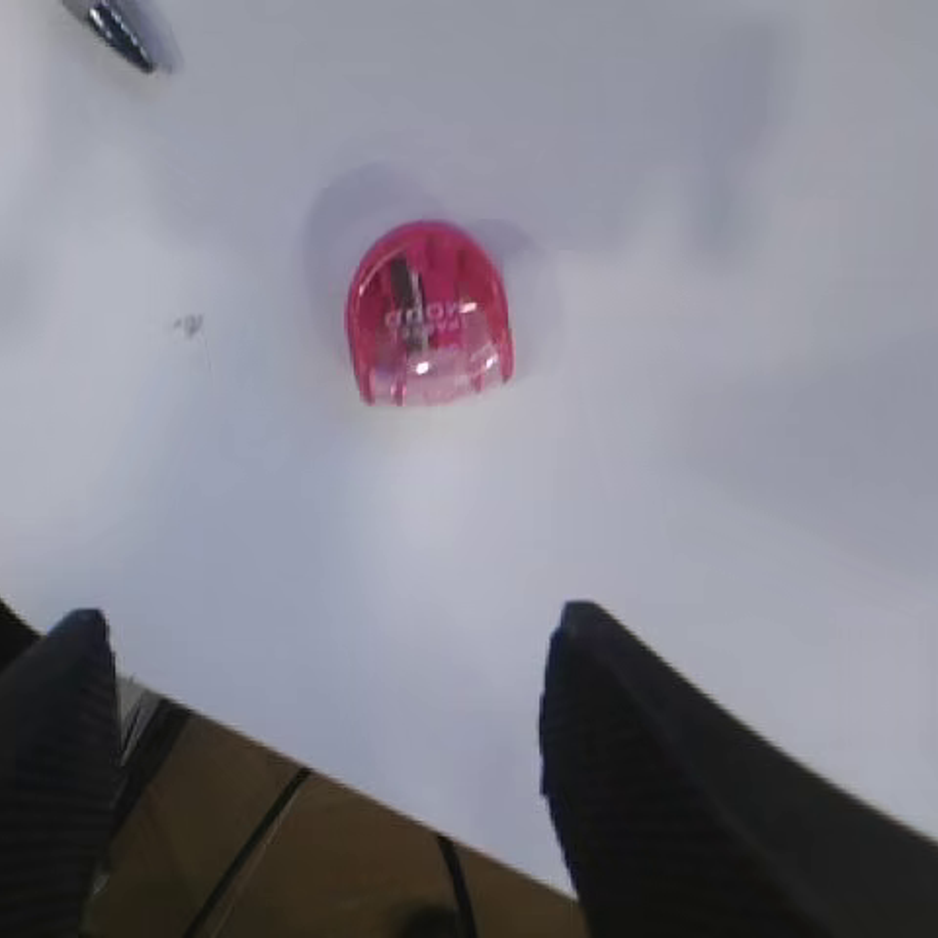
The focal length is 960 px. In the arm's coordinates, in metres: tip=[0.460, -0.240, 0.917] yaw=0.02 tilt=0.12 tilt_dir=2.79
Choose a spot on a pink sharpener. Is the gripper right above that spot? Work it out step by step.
Pink sharpener: at (426, 315)
Going straight down, the gripper lands at: (366, 372)
Offset right in the image ~ 0.013 m
Offset up in the image ~ 0.013 m
Image right, in the arm's axes = (cos(yaw), sin(yaw)) = (cos(0.02), sin(0.02)) = (1.000, 0.020)
Image up, in the arm's axes = (-sin(yaw), cos(yaw)) = (-0.020, 1.000)
Move = offset right * image right + offset up * image up = 0.013 * (1.000, 0.020) + 0.013 * (-0.020, 1.000) = (0.013, 0.013) m
Target = tip + move = (0.460, -0.240) + (0.013, 0.013) = (0.473, -0.227) m
Length of the move = sqrt(0.013**2 + 0.013**2) = 0.018 m
Lined up (within 0.02 m)? 0.018 < 0.02, so yes
